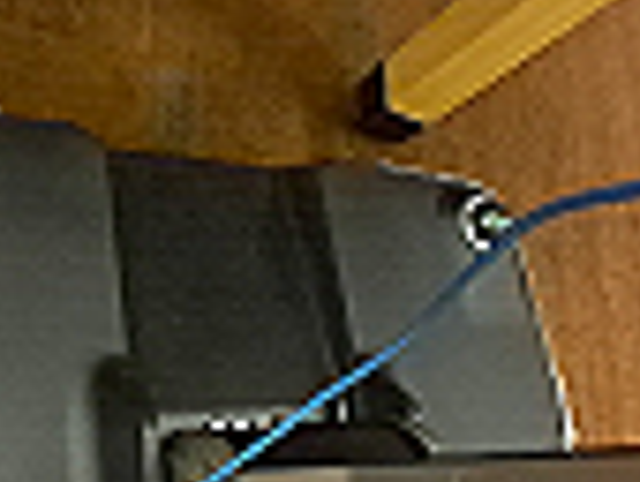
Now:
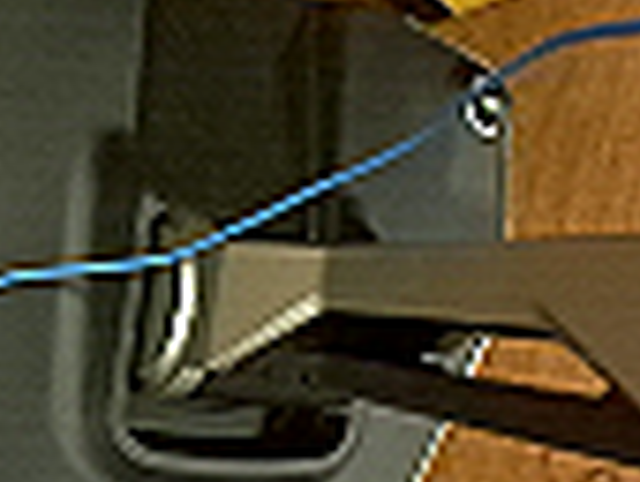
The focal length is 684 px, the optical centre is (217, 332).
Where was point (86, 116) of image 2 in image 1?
[73, 352]
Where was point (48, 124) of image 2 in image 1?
[34, 371]
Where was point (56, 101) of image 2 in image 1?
[39, 346]
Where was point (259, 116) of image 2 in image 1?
[254, 294]
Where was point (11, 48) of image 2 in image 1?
out of view
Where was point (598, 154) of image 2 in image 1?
[614, 216]
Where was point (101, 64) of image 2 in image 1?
[78, 295]
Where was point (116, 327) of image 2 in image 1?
out of view
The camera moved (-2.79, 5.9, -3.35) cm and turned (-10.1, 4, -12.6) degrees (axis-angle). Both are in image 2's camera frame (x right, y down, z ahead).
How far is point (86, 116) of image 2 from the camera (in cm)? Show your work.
In image 1: (73, 352)
Lens distortion: small
Without the rotation = (73, 352) rotated by (10.1, -4, 12.6) degrees = (33, 192)
Shift in y = 192 - 116 = 76 px
Pixels from centre = 192 - 332 = -140 px
Depth = (focal length × move down - pixels from centre × move ahead) / shift = (684 × 5.9 - (-140) × (-3.35)) / 76 = (4035.6 - 469) / 76 = 3566.6 / 76 = 46.9 cm
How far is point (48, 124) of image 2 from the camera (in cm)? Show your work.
In image 1: (34, 371)
Lens distortion: small
Without the rotation = (34, 371) rotated by (10.1, -4, 12.6) degrees = (-11, 203)
Shift in y = 203 - 124 = 79 px
Pixels from centre = 203 - 332 = -129 px
Depth = (focal length × move down - pixels from centre × move ahead) / shift = (684 × 5.9 - (-129) × (-3.35)) / 79 = (4035.6 - 432.15) / 79 = 3603.45 / 79 = 45.6 cm
